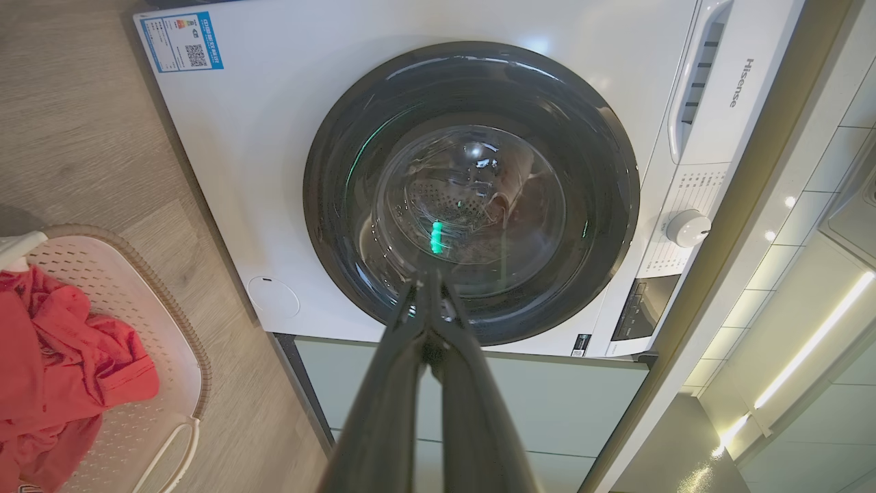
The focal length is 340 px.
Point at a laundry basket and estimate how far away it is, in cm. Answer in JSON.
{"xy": [180, 342], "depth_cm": 41.1}
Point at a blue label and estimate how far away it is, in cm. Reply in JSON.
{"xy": [183, 40], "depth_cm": 43.6}
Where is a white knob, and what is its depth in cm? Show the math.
Pixel: (686, 229)
Opposite edges: (676, 243), (699, 211)
Size in the image = √((699 - 676)² + (243 - 211)²) = 39 px
Actual size ≈ 5.2 cm
Distance = focal length · actual size / size in the image = 340 · 5.2 / 39 = 45.3 cm
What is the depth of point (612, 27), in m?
0.360
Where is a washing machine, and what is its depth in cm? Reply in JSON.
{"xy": [274, 137], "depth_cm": 49.0}
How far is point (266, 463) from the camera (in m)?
0.831
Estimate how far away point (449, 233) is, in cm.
56.5
